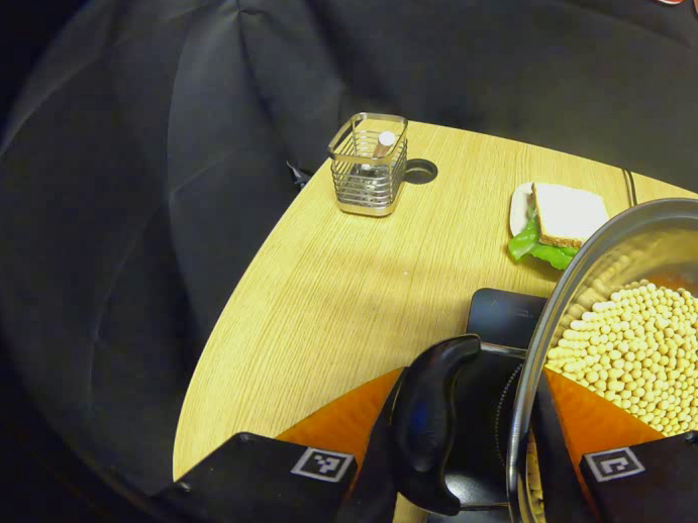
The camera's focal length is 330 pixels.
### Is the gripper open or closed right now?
The gripper looks closed around the black handle, with a finger on each side of it.

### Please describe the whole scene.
A gripper with orange and black fingers reaches over a light wooden table with dark fabric behind it. Close to it is a metal pot with a black handle, filled with small, round, pale yellow pieces. Farther back on the table are a small wire basket and a sandwich with green lettuce.

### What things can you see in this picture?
I can see a metal pot of round, pale yellow beans or pellets, a sandwich with lettuce, a wire basket with something inside, a wooden table, dark fabric and the gripper's fingers.

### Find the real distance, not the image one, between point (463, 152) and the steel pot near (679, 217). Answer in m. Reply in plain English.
About 0.44m.

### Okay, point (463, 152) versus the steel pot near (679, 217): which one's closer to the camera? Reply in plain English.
The steel pot near (679, 217) is nearer.

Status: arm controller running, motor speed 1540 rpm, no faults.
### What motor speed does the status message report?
The reported motor speed is 1540 rpm.

